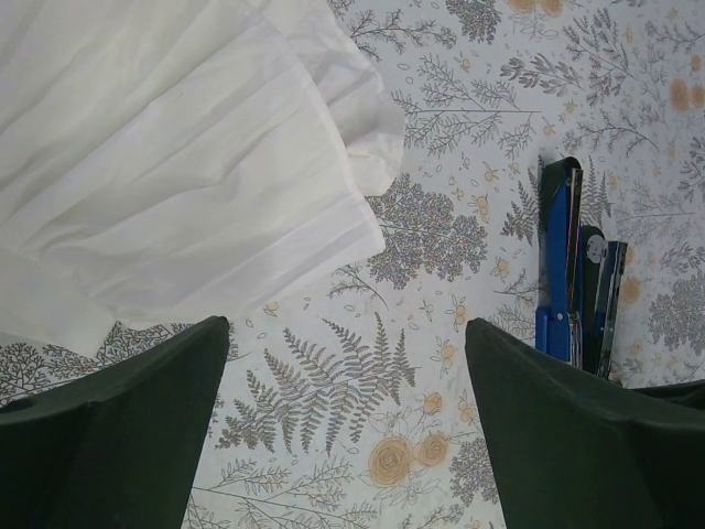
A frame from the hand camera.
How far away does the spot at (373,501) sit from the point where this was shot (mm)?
332

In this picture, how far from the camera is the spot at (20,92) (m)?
0.20

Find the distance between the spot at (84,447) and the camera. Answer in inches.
3

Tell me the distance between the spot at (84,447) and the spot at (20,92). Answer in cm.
21

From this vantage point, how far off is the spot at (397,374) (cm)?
34

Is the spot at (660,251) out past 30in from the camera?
nope

